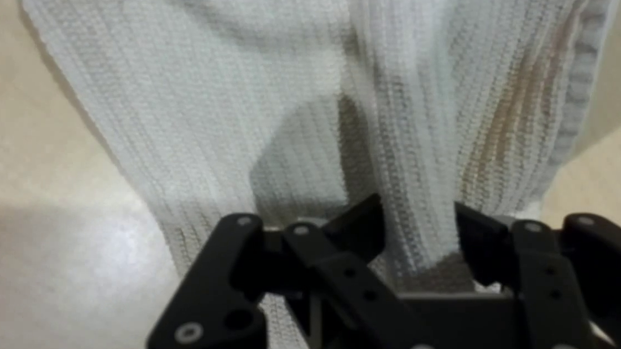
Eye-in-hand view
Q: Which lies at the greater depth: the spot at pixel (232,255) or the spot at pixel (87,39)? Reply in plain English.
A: The spot at pixel (87,39) lies farther out.
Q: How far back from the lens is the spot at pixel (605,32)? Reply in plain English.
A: Roughly 6 inches.
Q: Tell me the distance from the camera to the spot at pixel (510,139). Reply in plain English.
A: Looks like 6 inches.
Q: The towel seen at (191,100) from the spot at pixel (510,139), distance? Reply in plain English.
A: Around 5 inches, point to point.
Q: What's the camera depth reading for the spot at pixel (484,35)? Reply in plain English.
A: Looks like 6 inches.
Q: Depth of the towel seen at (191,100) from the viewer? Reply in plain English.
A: The depth is 6 inches.
